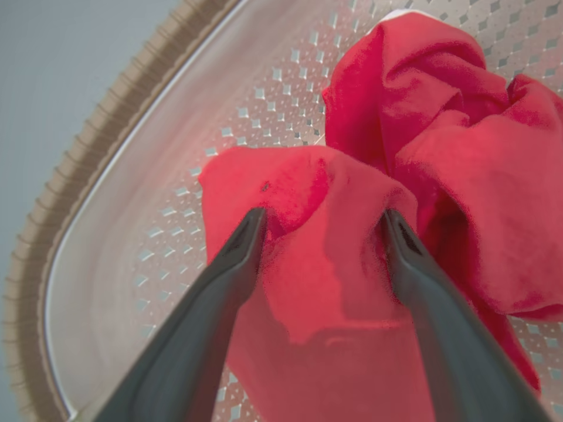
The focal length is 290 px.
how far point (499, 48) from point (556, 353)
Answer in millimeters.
182mm

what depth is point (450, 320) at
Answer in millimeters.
62mm

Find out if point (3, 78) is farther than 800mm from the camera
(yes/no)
No

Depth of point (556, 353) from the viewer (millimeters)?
141mm

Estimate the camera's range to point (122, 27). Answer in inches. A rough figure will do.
11in

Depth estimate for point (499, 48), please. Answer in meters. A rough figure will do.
0.15m

